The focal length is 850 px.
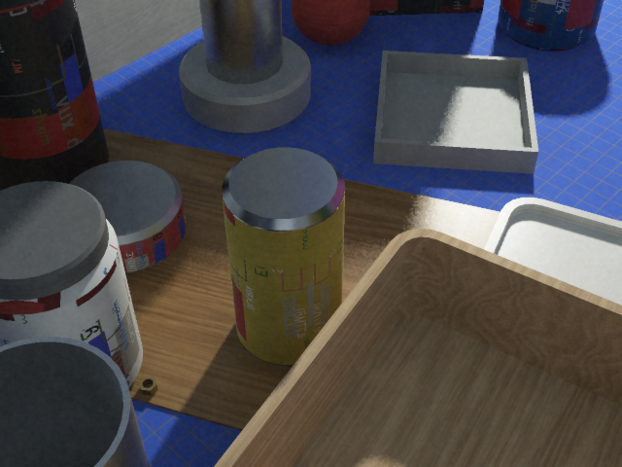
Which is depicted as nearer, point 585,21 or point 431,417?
point 431,417

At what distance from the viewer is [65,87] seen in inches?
22.61

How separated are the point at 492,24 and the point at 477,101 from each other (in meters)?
0.130

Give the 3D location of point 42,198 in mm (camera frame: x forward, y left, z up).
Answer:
(449, 142, 18)

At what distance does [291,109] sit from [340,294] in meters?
0.226

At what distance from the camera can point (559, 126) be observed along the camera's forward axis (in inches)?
26.99

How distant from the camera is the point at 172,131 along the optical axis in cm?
68.5

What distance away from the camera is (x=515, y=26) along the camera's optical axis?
2.494 feet

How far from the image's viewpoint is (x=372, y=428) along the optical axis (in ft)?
1.578

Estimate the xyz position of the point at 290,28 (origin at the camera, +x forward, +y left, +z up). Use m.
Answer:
(0.795, 0.020, 0.192)

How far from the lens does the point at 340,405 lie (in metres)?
0.492

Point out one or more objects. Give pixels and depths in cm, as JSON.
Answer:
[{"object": "jar", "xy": [64, 272], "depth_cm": 41.4}, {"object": "tray", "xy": [455, 113], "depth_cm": 69.4}, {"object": "can", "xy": [284, 249], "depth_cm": 44.1}, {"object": "nut", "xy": [148, 381], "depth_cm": 50.6}]

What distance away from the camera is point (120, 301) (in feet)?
1.508

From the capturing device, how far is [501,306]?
0.495m

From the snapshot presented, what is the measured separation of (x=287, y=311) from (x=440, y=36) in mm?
404

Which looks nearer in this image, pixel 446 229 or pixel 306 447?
pixel 306 447

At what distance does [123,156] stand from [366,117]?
198 millimetres

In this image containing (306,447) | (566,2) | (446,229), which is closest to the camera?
(306,447)
